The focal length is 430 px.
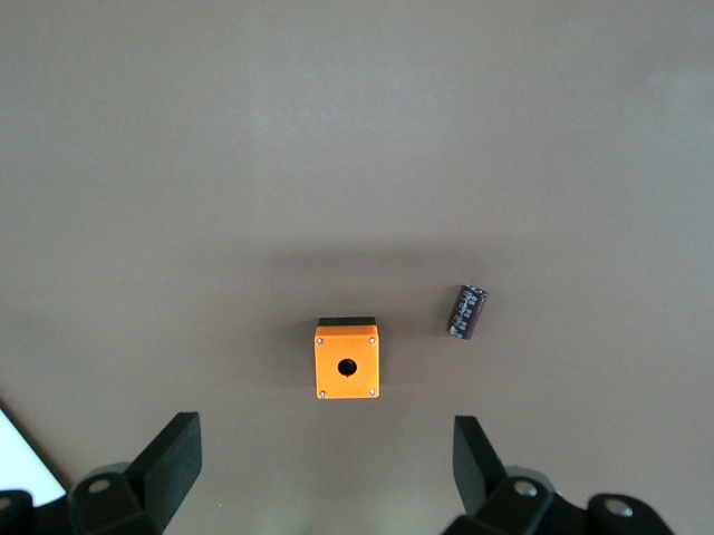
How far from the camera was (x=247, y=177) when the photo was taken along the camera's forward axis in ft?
1.639

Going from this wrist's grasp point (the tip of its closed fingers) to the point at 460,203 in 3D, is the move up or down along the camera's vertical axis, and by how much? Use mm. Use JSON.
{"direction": "up", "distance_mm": 137}

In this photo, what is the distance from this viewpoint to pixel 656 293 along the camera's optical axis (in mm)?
538

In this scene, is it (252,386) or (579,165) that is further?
(252,386)

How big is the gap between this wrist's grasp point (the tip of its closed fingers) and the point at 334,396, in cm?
34.5

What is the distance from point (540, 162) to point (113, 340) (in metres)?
0.567

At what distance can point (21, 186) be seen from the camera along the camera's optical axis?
0.499 metres

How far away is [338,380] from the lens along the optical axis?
0.493 metres

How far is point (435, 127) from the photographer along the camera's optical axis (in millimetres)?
489

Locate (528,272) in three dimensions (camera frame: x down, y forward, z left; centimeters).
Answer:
(0.4, 52.9, -20.7)

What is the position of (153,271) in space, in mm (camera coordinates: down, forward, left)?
(3, 524, 252)

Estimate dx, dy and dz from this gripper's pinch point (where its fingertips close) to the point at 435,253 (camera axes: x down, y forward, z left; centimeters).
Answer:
(-7.9, 35.9, -10.2)

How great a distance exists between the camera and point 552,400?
0.571 m

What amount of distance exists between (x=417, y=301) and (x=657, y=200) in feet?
1.018

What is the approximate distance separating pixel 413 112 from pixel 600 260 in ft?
0.956

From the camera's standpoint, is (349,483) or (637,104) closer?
(637,104)

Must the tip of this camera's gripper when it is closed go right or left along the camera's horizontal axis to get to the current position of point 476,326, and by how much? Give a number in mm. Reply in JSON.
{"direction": "right", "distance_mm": 159}

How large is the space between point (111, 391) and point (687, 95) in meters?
0.786

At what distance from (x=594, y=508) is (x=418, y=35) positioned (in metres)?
0.482

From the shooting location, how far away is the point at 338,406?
56.8 cm

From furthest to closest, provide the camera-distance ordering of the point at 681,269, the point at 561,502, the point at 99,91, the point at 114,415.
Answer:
1. the point at 114,415
2. the point at 681,269
3. the point at 99,91
4. the point at 561,502

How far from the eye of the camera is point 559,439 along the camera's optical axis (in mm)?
584

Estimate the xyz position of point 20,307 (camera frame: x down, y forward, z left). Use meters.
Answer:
(0.047, 0.532, 0.422)

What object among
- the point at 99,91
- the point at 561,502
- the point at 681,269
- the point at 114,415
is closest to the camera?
the point at 561,502

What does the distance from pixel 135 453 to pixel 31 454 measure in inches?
5.28

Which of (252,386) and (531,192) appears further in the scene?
(252,386)

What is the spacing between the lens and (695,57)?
475mm
